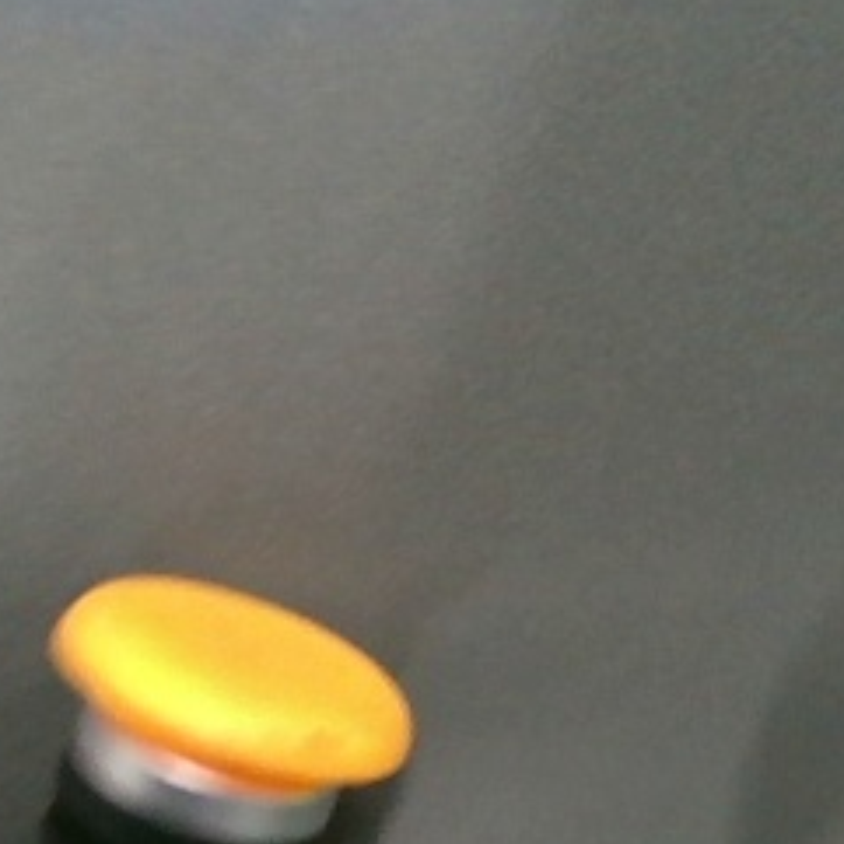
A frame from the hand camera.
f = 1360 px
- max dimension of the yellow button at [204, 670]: 3.9 centimetres
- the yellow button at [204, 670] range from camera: 14.0 centimetres
